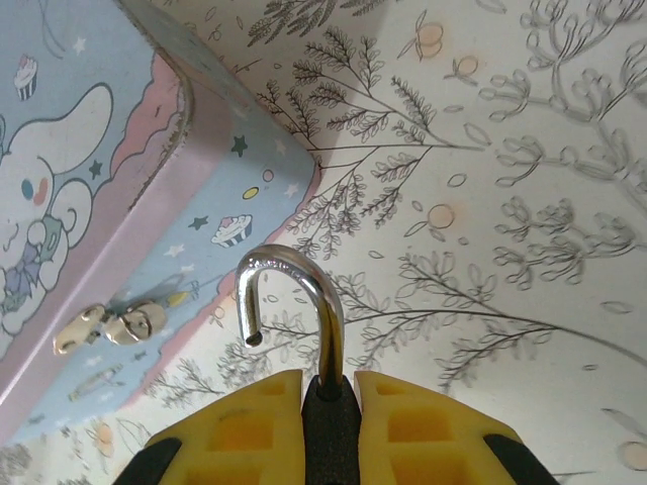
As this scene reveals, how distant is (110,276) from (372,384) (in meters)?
0.086

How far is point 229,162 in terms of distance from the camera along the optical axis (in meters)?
0.117

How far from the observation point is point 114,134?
0.110 m

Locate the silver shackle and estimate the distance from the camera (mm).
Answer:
(324, 302), 81 mm

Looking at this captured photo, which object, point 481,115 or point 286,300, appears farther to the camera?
point 286,300

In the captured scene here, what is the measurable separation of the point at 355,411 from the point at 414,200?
0.087 m

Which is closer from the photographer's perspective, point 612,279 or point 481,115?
point 612,279

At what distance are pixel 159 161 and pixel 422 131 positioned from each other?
93mm

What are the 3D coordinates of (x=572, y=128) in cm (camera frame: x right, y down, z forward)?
(7.8, -3.6, 12.4)

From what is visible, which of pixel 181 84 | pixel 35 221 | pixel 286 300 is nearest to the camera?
pixel 181 84

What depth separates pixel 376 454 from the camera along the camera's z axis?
0.203 ft

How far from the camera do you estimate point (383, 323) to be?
0.484 feet

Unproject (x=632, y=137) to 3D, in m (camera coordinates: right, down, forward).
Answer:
(0.092, -0.031, 0.117)

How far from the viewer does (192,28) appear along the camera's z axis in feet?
0.676

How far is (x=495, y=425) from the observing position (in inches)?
2.60

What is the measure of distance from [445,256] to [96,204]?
11.2 cm

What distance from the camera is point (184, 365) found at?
19.1cm

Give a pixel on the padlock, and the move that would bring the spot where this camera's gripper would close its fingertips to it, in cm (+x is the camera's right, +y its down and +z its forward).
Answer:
(329,424), offset (-0.1, -0.1, -1.8)

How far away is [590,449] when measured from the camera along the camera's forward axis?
11.6 centimetres
